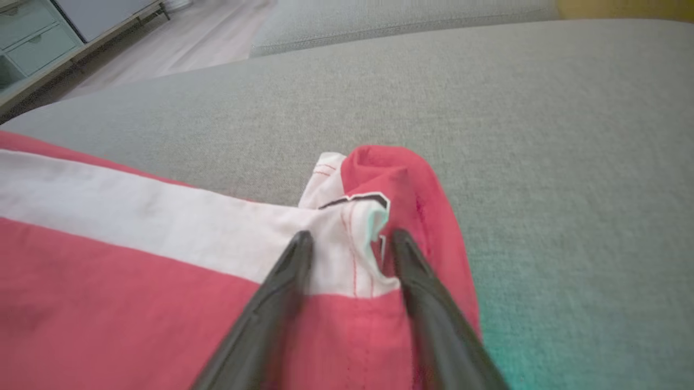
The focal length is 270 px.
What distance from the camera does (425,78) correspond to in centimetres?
20.8

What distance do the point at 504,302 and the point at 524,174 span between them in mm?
72

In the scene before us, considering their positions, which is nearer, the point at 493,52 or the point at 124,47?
the point at 493,52

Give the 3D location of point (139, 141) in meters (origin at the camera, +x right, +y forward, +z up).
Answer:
(-0.176, 0.221, 0.063)

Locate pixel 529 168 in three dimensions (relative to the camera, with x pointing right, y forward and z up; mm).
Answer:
(97, 140, 26)

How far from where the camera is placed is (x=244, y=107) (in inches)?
8.76

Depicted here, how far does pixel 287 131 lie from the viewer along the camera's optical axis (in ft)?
0.622

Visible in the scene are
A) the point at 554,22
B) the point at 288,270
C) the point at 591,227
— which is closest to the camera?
the point at 288,270

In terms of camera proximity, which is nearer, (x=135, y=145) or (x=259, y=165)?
(x=259, y=165)

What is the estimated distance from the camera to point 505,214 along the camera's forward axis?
127 millimetres

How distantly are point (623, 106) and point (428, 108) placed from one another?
122 millimetres

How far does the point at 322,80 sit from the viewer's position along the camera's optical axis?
230 millimetres

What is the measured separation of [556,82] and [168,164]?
0.285m

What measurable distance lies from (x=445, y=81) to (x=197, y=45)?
2086 millimetres

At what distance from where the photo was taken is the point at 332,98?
20.9cm

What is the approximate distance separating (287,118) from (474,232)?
152 millimetres

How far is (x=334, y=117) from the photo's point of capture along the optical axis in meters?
0.192

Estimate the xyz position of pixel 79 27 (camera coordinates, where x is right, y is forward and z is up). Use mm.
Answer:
(-1760, 1631, 1243)

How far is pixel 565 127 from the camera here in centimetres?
15.4

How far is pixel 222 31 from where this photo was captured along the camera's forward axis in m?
1.775

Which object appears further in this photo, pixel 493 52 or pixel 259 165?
pixel 493 52

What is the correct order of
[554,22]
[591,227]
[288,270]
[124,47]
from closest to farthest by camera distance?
[288,270] → [591,227] → [554,22] → [124,47]

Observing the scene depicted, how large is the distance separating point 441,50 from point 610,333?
0.245m
